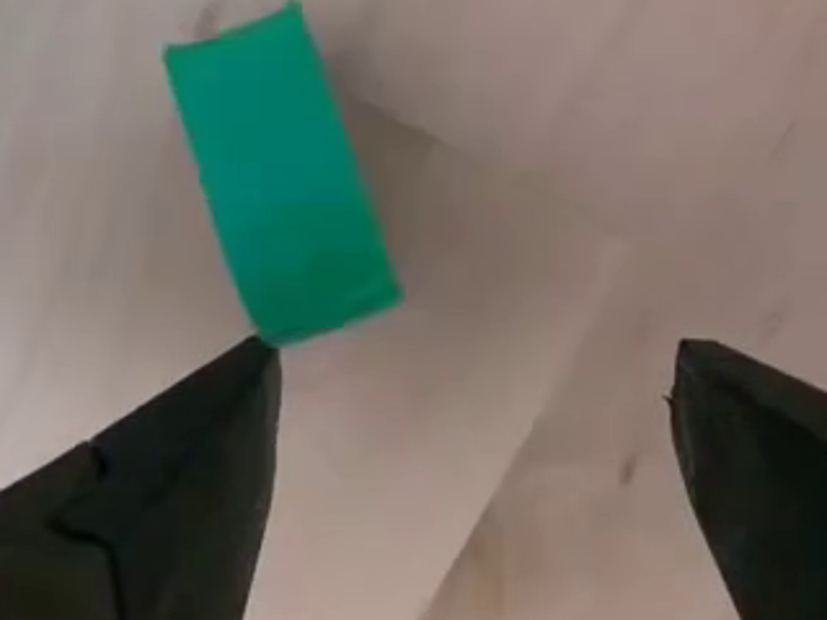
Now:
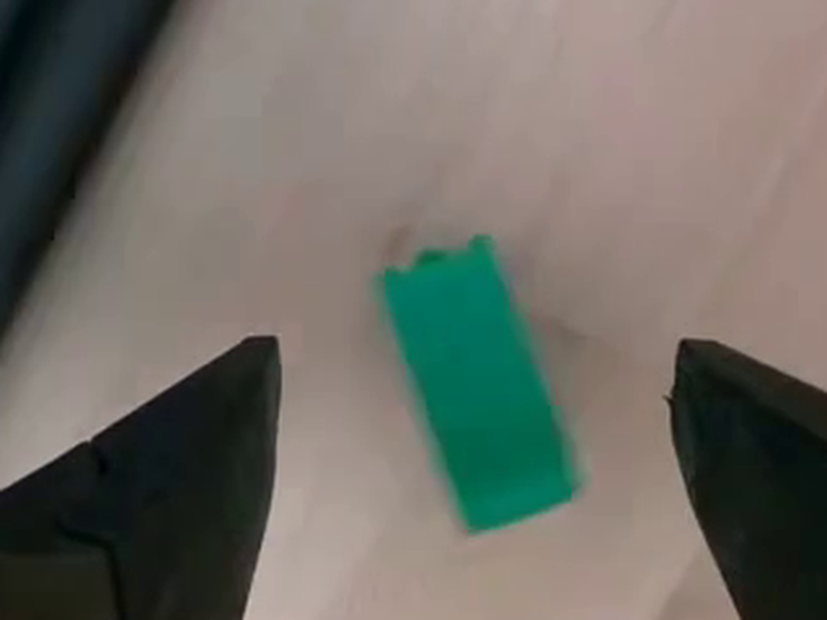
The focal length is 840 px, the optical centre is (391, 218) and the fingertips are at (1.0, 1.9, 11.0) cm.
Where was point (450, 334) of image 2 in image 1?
[253, 126]
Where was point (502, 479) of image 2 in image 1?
[304, 288]
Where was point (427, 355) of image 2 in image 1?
[220, 149]
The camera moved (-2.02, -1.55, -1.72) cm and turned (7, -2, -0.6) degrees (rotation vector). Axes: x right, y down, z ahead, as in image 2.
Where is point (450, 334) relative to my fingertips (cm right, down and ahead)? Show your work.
Match in image 1: (253, 126)
Lens distortion: small
Without the rotation = (253, 126) rotated by (-7, 2, 0.6) degrees = (284, 228)
Parallax in x = 284 − 450 = -166 px
Pixels from centre = 284 − 391 = -107 px
Depth = (focal length × move right − pixels from centre × move ahead) ÷ parallax = (840 × (-2.02) − (-107) × (-1.72)) ÷ (-166) = (-1696.8 − 184.04) ÷ (-166) = -1880.84 ÷ (-166) = 11.3 cm
Right of the camera = (x − centre x) × depth ÷ focal length = (450 − 391) × 11.3 ÷ 840 = 0.8 cm
Down from the camera = (y − centre y) × depth ÷ focal length = (334 − 218) × 11.3 ÷ 840 = 1.6 cm
Offset = (right, down, depth) − fingertips = (0.8, 1.6, 11.3) − (1.0, 1.9, 11.0) = (-0.2, -0.3, 0.3) cm
If I closed now, would that point be between the fingertips? yes
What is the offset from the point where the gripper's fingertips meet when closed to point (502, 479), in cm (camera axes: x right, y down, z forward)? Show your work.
Match in image 1: (304, 288)
Lens distortion: small
Without the rotation = (304, 288) rotated by (-7, 2, 0.6) degrees = (331, 392)
Parallax in x = 331 − 502 = -171 px
Pixels from centre = 331 − 391 = -60 px
Depth = (focal length × move right − pixels from centre × move ahead) ÷ parallax = (840 × (-2.02) − (-60) × (-1.72)) ÷ (-171) = (-1696.8 − 103.2) ÷ (-171) = -1800 ÷ (-171) = 10.5 cm
Right of the camera = (x − centre x) × depth ÷ focal length = (502 − 391) × 10.5 ÷ 840 = 1.4 cm
Down from the camera = (y − centre y) × depth ÷ focal length = (479 − 218) × 10.5 ÷ 840 = 3.3 cm
Offset = (right, down, depth) − fingertips = (1.4, 3.3, 10.5) − (1.0, 1.9, 11.0) = (0.4, 1.4, -0.5) cm
If I closed now, would that point be between the fingertips? maybe
